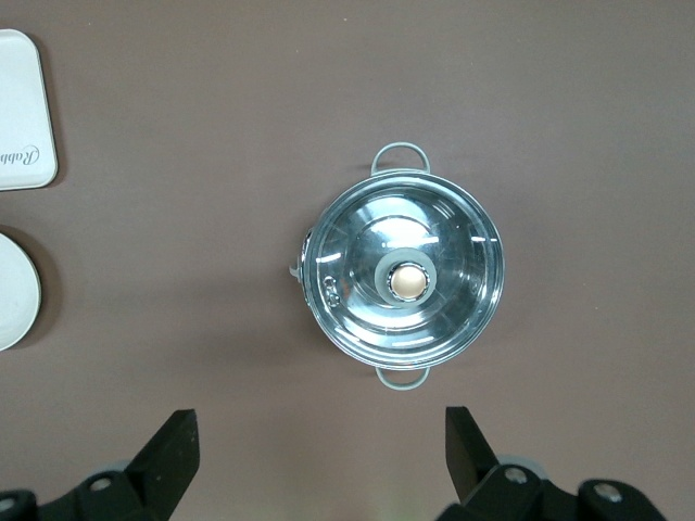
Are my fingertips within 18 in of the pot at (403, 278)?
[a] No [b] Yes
b
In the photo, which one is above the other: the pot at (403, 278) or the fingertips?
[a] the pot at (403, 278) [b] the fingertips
a
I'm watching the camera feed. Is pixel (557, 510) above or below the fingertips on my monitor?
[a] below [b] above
a
